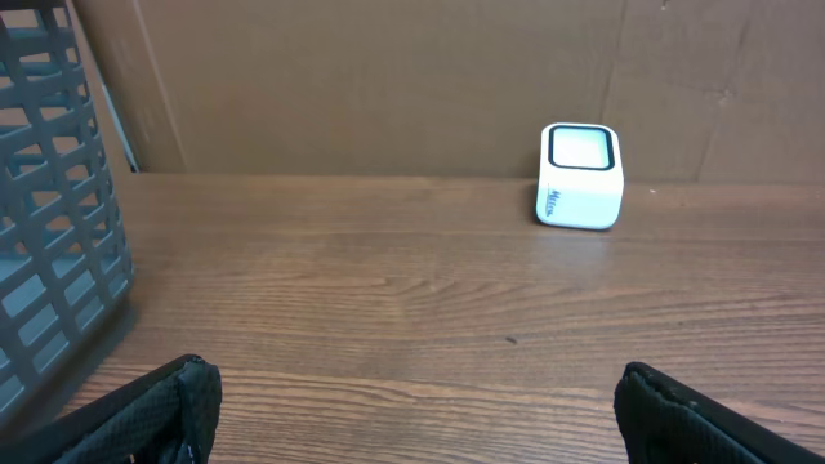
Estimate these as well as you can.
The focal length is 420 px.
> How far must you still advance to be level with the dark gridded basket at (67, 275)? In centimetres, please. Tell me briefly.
16.2 centimetres along the approach axis.
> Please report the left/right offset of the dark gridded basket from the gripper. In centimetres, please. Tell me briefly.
Looks like 22.9 centimetres left.
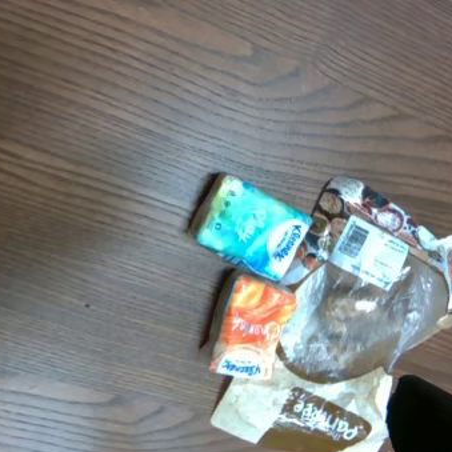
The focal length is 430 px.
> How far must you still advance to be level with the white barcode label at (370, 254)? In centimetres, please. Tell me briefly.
21.7 centimetres along the approach axis.
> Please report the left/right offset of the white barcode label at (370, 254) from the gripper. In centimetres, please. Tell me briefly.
Looks like 14.2 centimetres right.
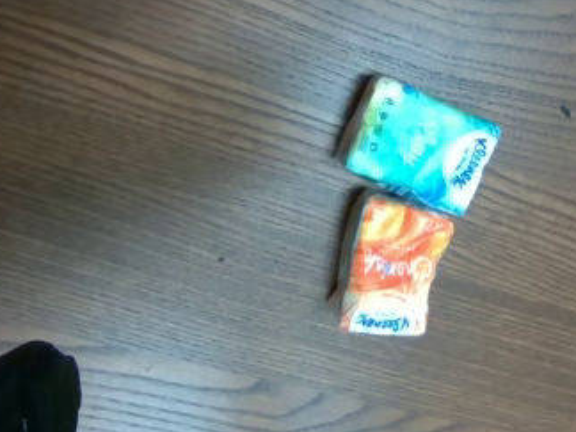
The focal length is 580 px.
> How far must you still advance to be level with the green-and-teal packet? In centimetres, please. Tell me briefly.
20.7 centimetres along the approach axis.
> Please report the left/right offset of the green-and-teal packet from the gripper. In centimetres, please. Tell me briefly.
Looks like 3.9 centimetres right.
